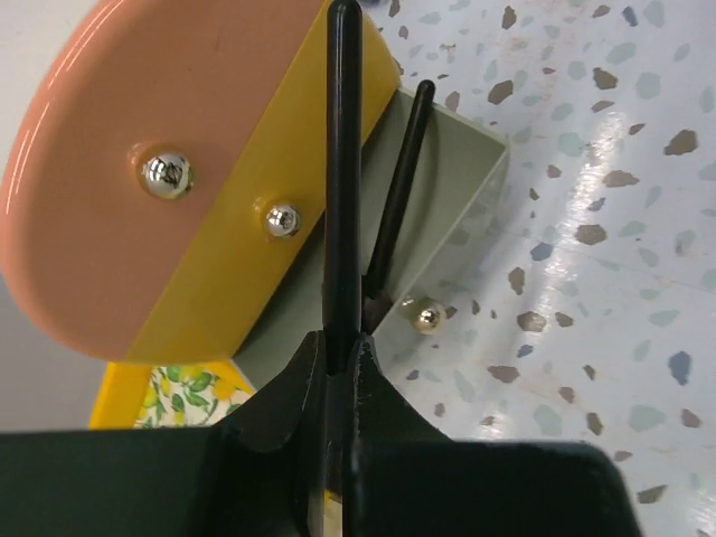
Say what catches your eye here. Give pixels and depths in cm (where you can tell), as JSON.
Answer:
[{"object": "table", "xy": [604, 225], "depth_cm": 29.0}, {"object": "open drawer", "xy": [477, 190]}, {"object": "brush", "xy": [342, 168], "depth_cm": 11.9}]

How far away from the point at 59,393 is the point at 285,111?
441 mm

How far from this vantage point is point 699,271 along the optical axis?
26.3cm

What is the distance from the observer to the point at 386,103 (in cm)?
26.8

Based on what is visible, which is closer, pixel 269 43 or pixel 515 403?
pixel 269 43

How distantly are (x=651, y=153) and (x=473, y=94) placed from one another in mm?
136

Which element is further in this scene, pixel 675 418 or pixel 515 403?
pixel 515 403

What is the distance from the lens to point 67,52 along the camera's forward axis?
0.15 meters

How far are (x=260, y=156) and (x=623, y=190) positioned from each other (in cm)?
23.6

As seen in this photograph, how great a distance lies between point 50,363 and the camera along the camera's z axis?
450 mm

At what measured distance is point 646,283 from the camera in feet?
0.90

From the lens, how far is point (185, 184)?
0.591 feet

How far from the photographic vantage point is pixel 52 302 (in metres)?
0.19

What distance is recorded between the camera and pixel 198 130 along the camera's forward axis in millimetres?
188

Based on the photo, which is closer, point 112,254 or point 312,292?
point 112,254

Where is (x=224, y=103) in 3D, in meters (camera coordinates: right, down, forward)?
(-0.062, -0.074, 0.190)

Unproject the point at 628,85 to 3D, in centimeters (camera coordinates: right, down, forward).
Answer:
(18.1, -12.8, 29.6)

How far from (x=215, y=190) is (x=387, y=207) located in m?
0.12
